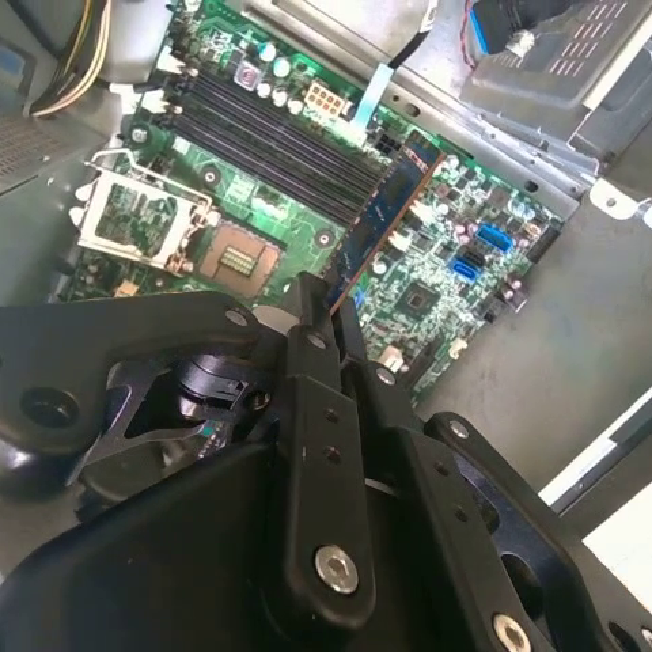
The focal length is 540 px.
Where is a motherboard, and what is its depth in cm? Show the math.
Pixel: (242, 175)
Edge pixels: (125, 141), (474, 332)
Size in the image = sqrt((474 - 125)^2 + (332 - 141)^2) = 398 px
Actual size: about 24.1 cm
Distance = focal length * actual size / size in the image = 540 * 24.1 / 398 = 32.7 cm
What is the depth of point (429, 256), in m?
0.326
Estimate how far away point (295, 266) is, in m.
0.330
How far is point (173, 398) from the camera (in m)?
0.106
